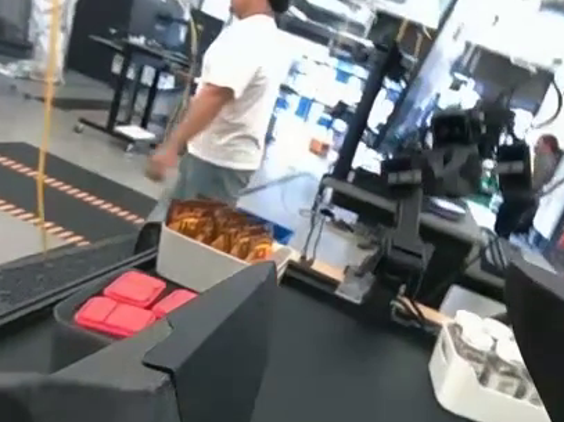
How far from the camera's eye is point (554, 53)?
3753mm

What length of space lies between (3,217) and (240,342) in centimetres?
308.1

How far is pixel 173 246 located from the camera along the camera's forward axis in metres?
0.719

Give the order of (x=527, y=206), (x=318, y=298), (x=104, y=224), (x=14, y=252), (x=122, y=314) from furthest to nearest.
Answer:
(x=104, y=224)
(x=14, y=252)
(x=318, y=298)
(x=527, y=206)
(x=122, y=314)

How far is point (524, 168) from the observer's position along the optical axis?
19.65 inches

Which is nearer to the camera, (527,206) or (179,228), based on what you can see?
(527,206)

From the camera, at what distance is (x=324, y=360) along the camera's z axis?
659 mm

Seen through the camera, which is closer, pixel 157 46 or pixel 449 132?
pixel 449 132

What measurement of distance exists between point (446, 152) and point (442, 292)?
0.716m

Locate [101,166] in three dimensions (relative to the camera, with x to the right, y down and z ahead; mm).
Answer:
(-1539, -385, 4153)

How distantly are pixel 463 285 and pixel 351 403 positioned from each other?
0.675 metres

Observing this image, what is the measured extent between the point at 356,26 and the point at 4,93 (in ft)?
13.348

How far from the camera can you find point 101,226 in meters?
3.022

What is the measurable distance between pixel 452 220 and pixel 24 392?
1290mm

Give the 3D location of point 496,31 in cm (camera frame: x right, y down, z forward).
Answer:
(199.7, -168.4, 392.7)

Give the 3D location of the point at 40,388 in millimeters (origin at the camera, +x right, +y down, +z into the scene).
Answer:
(-21, 15, 42)

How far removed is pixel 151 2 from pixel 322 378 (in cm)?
561.6

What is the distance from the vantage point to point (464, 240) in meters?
1.138

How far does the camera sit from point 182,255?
0.718 meters

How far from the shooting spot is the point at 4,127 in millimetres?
4371

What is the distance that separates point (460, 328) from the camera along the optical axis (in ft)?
2.192

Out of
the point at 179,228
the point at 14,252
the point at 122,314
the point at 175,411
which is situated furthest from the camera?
the point at 14,252

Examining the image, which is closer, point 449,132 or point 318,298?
point 449,132
